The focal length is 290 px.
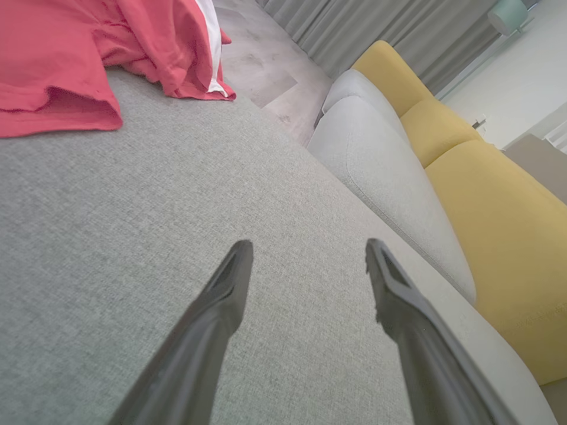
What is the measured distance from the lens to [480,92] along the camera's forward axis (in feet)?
7.776

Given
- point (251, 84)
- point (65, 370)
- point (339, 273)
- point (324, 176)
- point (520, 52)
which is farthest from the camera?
point (520, 52)

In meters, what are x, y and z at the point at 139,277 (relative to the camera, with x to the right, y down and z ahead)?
(-0.076, 0.035, 0.156)

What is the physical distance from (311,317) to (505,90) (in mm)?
2700

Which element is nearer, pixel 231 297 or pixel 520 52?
pixel 231 297

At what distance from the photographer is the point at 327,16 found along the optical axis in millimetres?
3148

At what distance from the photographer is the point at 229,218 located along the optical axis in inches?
8.66

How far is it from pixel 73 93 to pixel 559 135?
213.0 centimetres

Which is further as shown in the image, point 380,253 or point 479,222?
point 479,222

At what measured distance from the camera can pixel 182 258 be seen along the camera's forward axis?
0.177m

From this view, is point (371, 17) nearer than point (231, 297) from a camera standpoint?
No

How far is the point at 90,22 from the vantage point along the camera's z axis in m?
0.234

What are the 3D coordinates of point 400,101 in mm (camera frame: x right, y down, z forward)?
(1054, -1008, 2555)

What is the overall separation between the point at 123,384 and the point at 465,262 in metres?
0.912

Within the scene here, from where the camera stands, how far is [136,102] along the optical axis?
238mm

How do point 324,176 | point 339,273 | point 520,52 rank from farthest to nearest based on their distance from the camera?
point 520,52 > point 324,176 > point 339,273

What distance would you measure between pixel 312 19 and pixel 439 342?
150.05 inches

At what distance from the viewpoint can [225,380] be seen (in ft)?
0.495

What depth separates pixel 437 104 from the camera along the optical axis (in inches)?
85.37

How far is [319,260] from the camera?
0.841 feet

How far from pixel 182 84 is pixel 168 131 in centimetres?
7.4

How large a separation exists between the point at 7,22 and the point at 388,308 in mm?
279

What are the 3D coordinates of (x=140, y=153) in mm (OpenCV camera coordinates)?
(-97, -40, 206)
